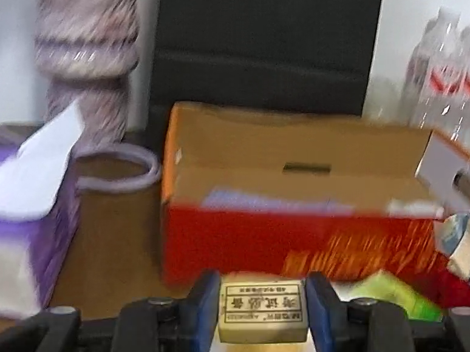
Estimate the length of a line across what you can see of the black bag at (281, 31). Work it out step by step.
Real size ~ 24.9 cm
Opposite edges: (156, 12), (374, 45)
Size in pixels = sqrt((374 - 156)**2 + (45 - 12)**2) = 220 px
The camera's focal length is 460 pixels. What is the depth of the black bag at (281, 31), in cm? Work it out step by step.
Distance = focal length * real size / size in pixels = 460 * 24.9 / 220 = 52.1 cm
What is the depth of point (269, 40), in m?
0.50
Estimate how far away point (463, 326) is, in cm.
8.7
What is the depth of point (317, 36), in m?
0.50
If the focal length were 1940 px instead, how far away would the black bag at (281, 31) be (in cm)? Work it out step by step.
Distance = focal length * real size / size in pixels = 1940 * 24.9 / 220 = 219.6 cm
